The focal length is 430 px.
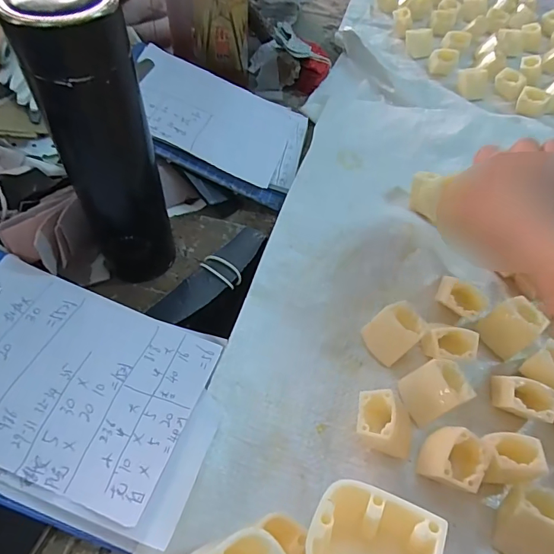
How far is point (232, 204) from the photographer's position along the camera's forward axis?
0.45 meters

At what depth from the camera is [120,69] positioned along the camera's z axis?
26.2 cm

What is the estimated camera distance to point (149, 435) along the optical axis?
0.29 metres

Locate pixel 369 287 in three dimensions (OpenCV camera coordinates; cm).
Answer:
(8.3, 1.0, 38.4)

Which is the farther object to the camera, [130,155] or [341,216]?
[341,216]

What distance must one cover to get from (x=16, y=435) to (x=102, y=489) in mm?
67

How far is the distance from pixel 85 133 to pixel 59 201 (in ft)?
0.31

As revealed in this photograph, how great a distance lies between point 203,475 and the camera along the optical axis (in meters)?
0.29

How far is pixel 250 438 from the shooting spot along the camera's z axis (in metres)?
0.31

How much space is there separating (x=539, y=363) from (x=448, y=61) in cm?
47.5

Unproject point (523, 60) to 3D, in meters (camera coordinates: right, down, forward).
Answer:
(0.355, -0.312, 0.614)

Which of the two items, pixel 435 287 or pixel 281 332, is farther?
pixel 435 287

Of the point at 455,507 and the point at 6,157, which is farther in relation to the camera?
the point at 6,157

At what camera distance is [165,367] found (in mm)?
318

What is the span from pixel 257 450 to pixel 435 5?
0.77 meters

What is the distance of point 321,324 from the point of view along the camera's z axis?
0.36 meters

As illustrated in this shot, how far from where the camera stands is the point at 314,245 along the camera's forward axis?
0.39m

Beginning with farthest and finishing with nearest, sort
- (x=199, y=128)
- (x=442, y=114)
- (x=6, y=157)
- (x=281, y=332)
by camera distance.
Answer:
1. (x=442, y=114)
2. (x=199, y=128)
3. (x=6, y=157)
4. (x=281, y=332)

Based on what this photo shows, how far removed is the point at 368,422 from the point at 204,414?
4.53 inches

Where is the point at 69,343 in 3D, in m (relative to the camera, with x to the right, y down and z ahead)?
(-0.152, 0.048, 0.312)

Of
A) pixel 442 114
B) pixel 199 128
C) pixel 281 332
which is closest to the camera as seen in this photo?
pixel 281 332

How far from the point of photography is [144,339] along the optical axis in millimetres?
325

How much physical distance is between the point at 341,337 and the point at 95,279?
22.9cm
